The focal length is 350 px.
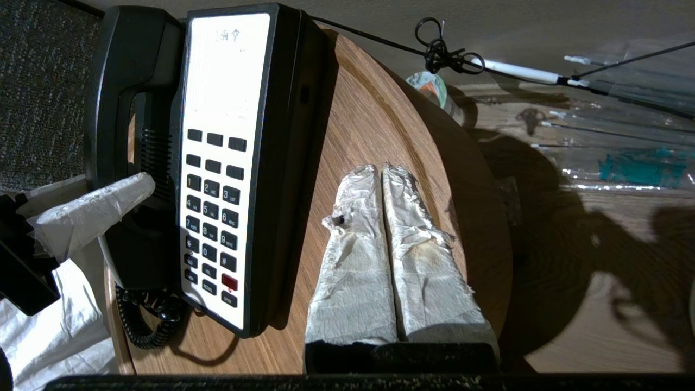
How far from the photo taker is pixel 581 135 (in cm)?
58.9

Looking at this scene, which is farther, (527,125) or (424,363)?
(527,125)

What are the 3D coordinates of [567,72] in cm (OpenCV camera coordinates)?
(30.3, -18.1, 47.5)

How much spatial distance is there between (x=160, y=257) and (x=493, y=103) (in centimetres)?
67.4

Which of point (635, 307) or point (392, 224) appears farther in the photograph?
point (635, 307)

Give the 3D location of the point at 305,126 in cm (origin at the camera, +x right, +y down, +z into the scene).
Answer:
(-2.9, -5.0, 22.8)

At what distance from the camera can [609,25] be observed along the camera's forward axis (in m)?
0.38

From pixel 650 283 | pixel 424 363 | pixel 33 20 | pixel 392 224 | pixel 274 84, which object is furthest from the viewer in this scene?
pixel 650 283

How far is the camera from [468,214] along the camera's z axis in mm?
191

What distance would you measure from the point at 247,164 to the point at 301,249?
7.2 cm

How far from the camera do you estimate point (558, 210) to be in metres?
0.65

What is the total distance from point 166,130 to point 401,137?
0.17 m

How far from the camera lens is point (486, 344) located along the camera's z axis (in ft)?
0.22

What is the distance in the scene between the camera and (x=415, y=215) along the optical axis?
99 mm

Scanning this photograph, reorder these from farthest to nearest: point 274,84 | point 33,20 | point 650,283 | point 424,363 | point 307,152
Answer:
point 650,283
point 33,20
point 307,152
point 274,84
point 424,363

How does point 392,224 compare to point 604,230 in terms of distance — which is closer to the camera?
point 392,224

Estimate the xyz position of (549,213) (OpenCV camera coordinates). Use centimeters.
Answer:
(38.4, 2.1, 66.1)

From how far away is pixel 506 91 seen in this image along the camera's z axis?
2.148 feet

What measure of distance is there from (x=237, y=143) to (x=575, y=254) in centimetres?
66.7

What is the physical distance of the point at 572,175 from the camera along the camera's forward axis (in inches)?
24.90

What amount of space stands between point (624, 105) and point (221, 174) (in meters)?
0.54

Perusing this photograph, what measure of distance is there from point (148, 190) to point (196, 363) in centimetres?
17.9

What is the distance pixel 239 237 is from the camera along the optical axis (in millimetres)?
223
